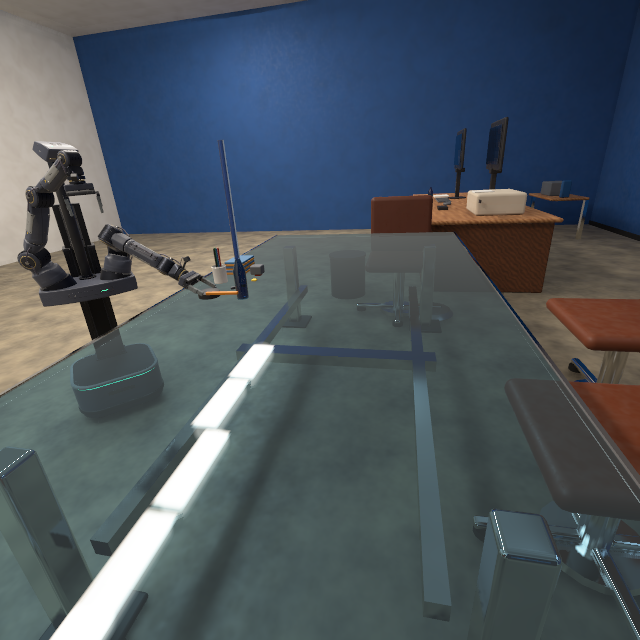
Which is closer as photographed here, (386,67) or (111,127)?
(386,67)

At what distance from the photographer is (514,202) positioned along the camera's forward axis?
3709 millimetres

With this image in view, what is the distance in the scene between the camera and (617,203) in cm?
630.6

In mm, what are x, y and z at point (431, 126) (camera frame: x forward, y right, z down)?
(7122, 2175, -3775)

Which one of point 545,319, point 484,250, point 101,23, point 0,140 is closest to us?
point 545,319

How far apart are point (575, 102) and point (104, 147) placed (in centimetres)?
989.6

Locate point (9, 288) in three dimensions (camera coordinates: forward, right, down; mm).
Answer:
(5079, -4320, -438)

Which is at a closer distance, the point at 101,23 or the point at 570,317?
the point at 570,317

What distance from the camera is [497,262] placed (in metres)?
3.739

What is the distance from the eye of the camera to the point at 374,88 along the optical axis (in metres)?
7.070

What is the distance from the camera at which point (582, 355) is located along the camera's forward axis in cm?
257.7

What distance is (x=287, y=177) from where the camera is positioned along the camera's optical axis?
804.9 cm

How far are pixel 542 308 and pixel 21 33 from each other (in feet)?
32.282

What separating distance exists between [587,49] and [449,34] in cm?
231.8

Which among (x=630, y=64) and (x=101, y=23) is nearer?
(x=630, y=64)

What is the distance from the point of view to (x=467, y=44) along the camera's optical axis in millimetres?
6523

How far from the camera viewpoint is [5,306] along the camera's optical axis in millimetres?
4333

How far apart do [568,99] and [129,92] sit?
28.973ft

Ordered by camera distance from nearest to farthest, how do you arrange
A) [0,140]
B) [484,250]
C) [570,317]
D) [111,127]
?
[570,317] < [484,250] < [0,140] < [111,127]

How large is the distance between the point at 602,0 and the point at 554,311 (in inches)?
285.66

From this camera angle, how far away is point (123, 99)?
8.116 metres

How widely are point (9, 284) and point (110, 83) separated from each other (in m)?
5.445

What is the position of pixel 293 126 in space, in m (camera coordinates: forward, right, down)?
(7.625, -0.553, -4.041)
